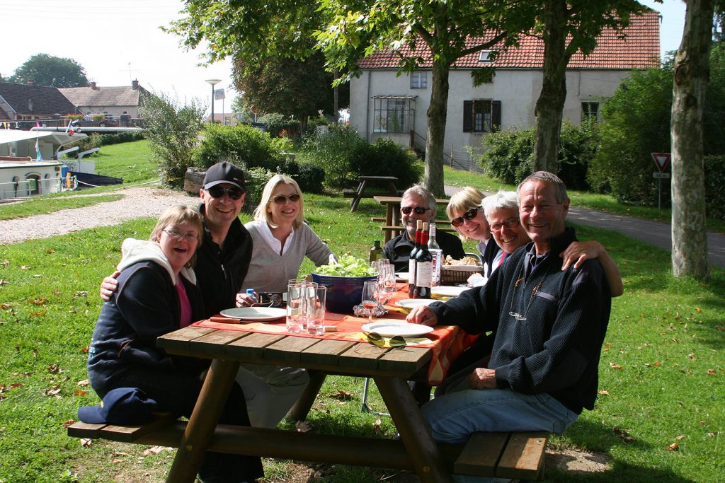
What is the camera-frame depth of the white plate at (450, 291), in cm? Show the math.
Edge pixels: (431, 287), (470, 287)
True size across the line of sight ≈ 25.9 cm
Apparent size = 470 - 431 = 39 px
Focal length ≈ 690 px
Distance from the camera = focal length · true size / apparent size = 690 · 25.9 / 39 = 458.2 cm
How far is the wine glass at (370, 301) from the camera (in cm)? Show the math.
Edge pixels: (369, 280), (369, 322)
True size across the line of sight ≈ 22.2 cm
Apparent size = 322 - 280 = 42 px
Distance from the camera = focal length · true size / apparent size = 690 · 22.2 / 42 = 364.7 cm
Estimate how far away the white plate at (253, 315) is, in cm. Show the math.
Edge pixels: (219, 313), (286, 313)
True size across the line of sight ≈ 35.4 cm
Apparent size = 286 - 219 = 67 px
Distance from the camera = focal length · true size / apparent size = 690 · 35.4 / 67 = 364.6 cm
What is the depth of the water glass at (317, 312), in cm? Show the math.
Edge pixels: (316, 284), (314, 334)
True size across the line of sight ≈ 23.5 cm
Apparent size = √((316 - 314)² + (334 - 284)²) = 50 px
Distance from the camera = focal length · true size / apparent size = 690 · 23.5 / 50 = 324.3 cm
